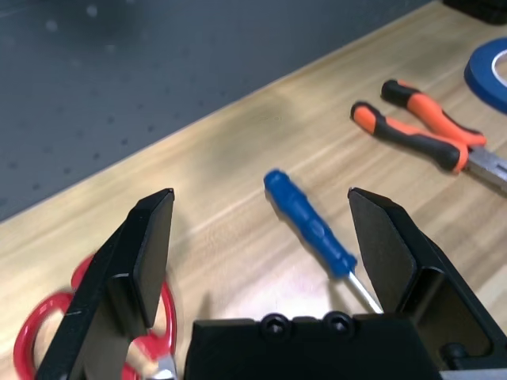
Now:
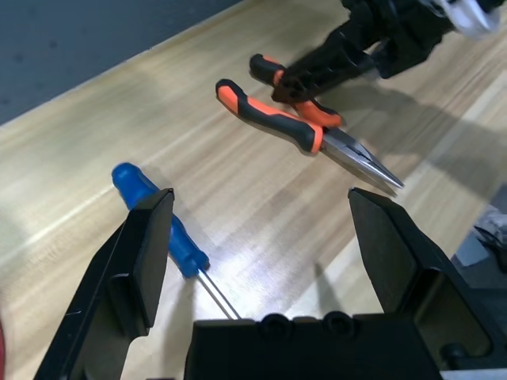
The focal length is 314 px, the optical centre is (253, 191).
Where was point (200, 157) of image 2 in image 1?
[339, 171]
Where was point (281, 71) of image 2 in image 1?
[417, 94]
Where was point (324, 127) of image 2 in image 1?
[468, 146]
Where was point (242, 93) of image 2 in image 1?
[379, 114]
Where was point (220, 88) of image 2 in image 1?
[357, 109]
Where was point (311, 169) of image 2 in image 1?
[453, 189]
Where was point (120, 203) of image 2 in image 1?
[268, 205]
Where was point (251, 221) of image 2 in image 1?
hidden
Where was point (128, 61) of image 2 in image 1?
[270, 86]
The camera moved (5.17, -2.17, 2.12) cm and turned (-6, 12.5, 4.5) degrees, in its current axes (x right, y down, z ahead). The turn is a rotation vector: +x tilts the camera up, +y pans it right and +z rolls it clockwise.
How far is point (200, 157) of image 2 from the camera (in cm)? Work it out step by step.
In image 1: (339, 171)
Lens distortion: small
With the camera's turn undone = (339, 171) rotated by (6, -12.5, -4.5) degrees = (266, 135)
Shift in x = 266 − 200 = 66 px
Pixels from centre = 266 − 253 = 13 px
Depth = (focal length × move right − pixels from centre × move ahead) ÷ shift = (314 × 5.17 − 13 × 2.12) ÷ 66 = (1623.38 − 27.56) ÷ 66 = 1595.82 ÷ 66 = 24.2 cm
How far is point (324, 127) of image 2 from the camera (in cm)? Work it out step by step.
In image 1: (468, 146)
Lens distortion: small
With the camera's turn undone = (468, 146) rotated by (6, -12.5, -4.5) degrees = (378, 106)
Shift in x = 378 − 324 = 54 px
Pixels from centre = 378 − 253 = 125 px
Depth = (focal length × move right − pixels from centre × move ahead) ÷ shift = (314 × 5.17 − 125 × 2.12) ÷ 54 = (1623.38 − 265) ÷ 54 = 1358.38 ÷ 54 = 25.2 cm
